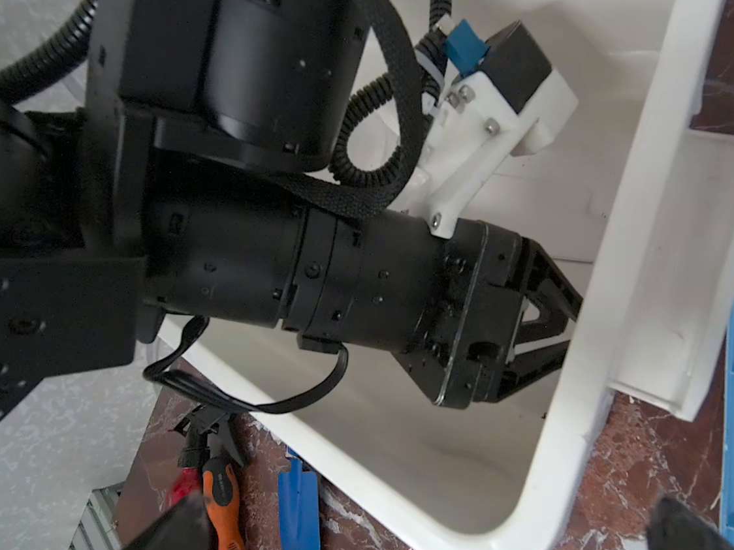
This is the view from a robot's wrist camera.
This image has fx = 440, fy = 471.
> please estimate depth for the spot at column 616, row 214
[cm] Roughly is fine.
13cm
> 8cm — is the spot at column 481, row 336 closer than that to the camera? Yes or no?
no
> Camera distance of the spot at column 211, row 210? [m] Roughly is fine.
0.14m
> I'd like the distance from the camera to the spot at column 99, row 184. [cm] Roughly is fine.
12cm
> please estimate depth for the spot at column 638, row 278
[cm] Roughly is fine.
12cm
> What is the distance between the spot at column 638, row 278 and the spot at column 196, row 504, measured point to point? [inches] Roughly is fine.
5in
